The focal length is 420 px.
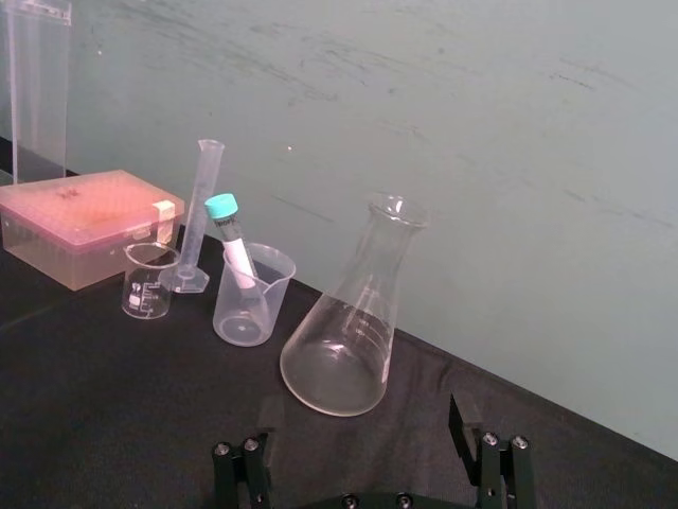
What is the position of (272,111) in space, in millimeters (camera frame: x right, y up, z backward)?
(-112, 238, -664)

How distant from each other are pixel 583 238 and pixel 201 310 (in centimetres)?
50.0

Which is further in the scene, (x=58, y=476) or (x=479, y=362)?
(x=479, y=362)

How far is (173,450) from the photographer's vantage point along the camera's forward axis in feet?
0.785

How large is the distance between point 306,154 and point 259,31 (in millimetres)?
195

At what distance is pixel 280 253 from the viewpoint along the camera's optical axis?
33.6 cm

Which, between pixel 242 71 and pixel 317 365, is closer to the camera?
pixel 317 365

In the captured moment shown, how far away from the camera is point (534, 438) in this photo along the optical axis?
347 millimetres

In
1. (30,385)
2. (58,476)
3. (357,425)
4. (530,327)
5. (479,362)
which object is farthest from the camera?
(479,362)

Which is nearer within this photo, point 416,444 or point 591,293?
point 416,444

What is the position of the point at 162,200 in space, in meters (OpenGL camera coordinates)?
(-0.166, 0.055, -0.381)

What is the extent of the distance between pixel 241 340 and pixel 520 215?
17.17 inches

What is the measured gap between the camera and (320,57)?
612 mm

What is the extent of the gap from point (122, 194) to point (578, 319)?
60.3cm

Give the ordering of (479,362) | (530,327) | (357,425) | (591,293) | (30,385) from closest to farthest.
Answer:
(30,385) → (357,425) → (591,293) → (530,327) → (479,362)

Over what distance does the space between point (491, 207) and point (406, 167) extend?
0.135 meters

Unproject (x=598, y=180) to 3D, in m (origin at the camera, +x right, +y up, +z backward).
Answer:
(0.331, 0.104, -0.537)

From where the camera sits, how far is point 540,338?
2.066 feet

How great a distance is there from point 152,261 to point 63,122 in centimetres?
16.8

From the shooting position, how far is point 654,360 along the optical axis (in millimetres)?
581

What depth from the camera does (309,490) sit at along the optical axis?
0.806 ft

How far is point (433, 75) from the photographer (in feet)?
1.861

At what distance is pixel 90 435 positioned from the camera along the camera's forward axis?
0.232 meters
